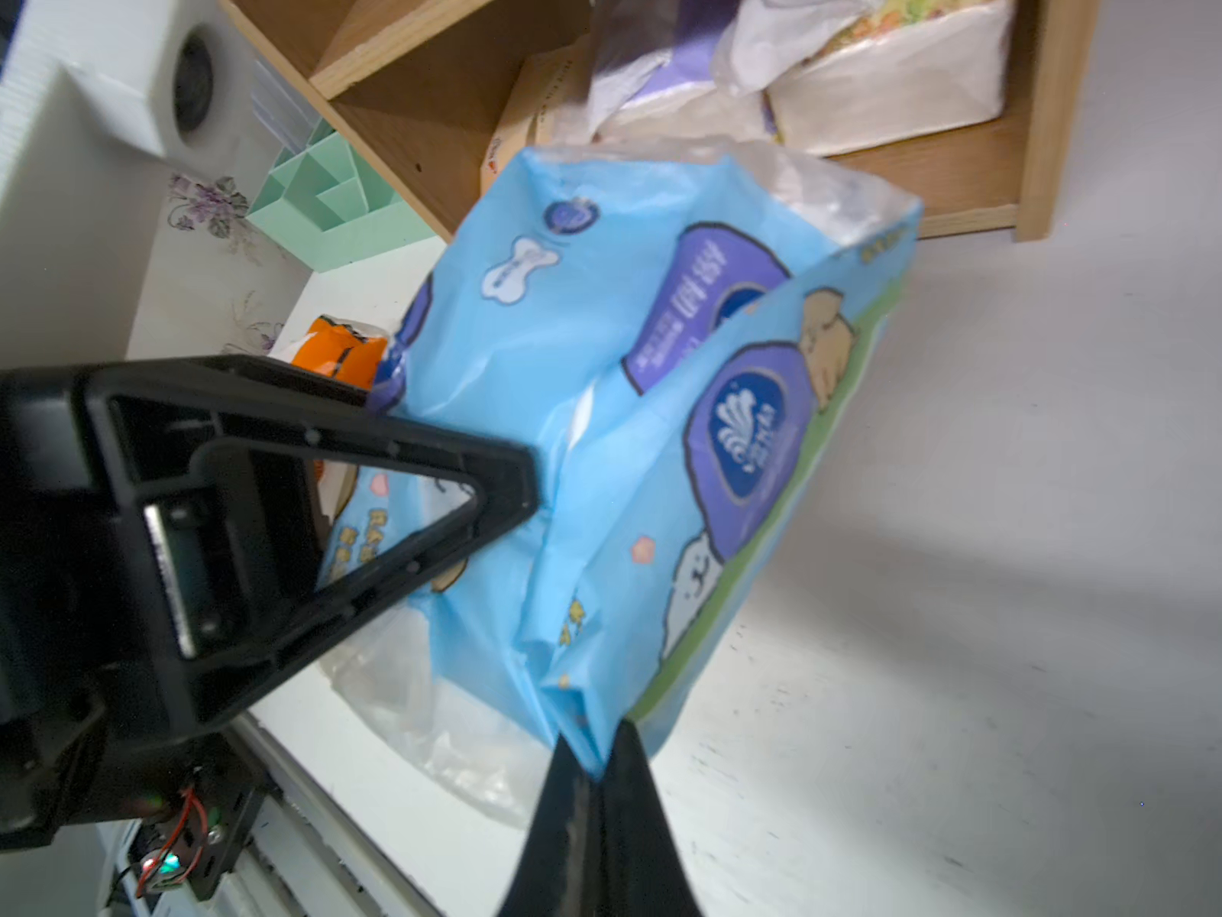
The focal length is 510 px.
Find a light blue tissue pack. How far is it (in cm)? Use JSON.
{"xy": [641, 326], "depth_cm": 10.8}
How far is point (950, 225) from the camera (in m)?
0.23
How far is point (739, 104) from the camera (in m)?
0.27
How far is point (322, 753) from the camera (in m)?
0.31
